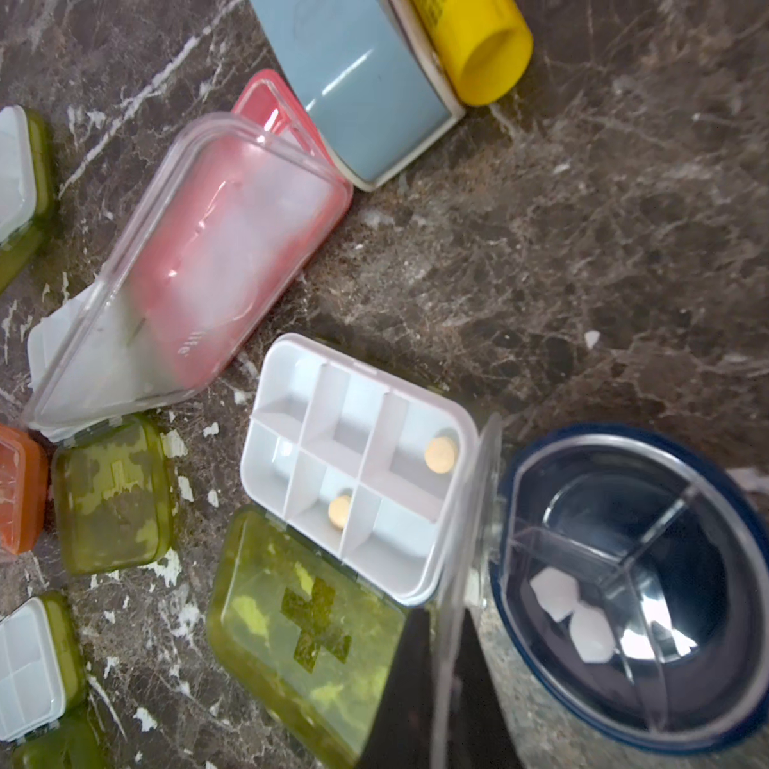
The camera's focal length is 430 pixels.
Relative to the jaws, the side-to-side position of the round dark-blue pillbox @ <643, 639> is 5.4 centimetres to the right.
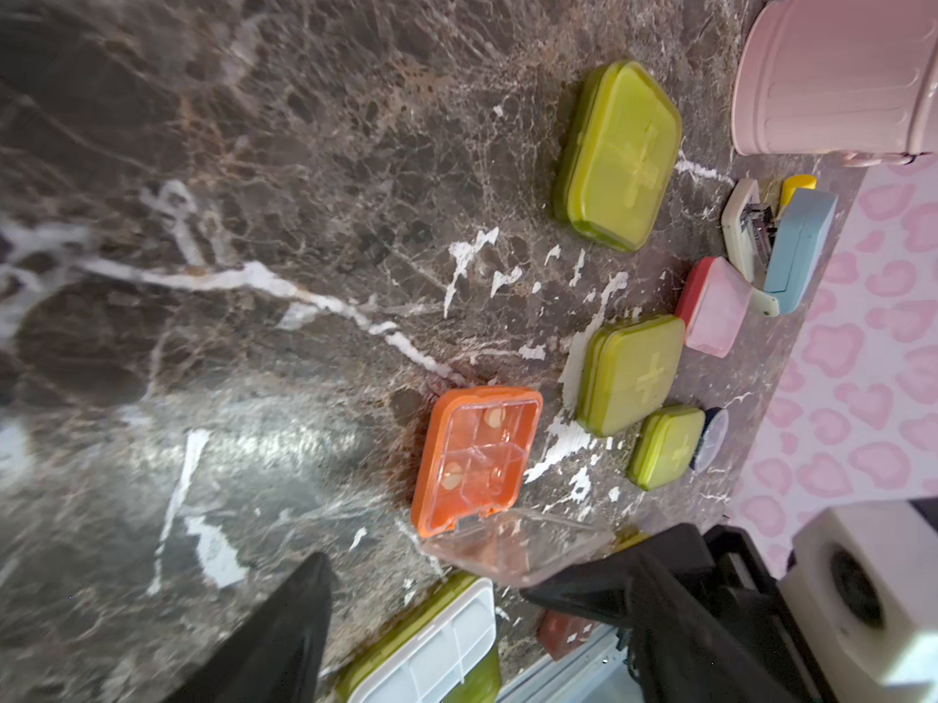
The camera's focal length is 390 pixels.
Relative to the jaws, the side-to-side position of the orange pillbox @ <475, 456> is 0.1 centimetres to the left.
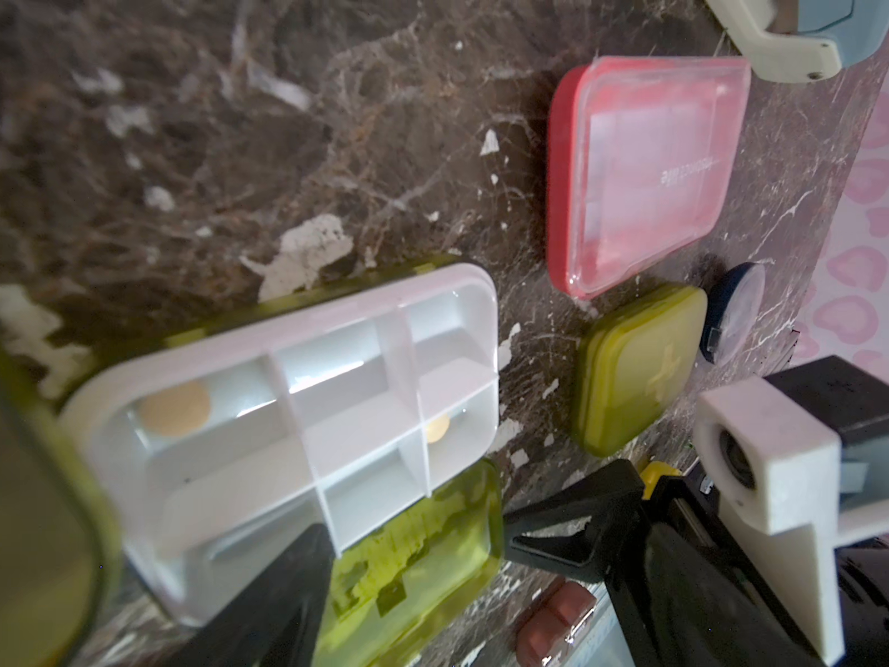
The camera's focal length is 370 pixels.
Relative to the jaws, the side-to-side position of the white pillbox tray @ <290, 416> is 4.5 centimetres to the left.
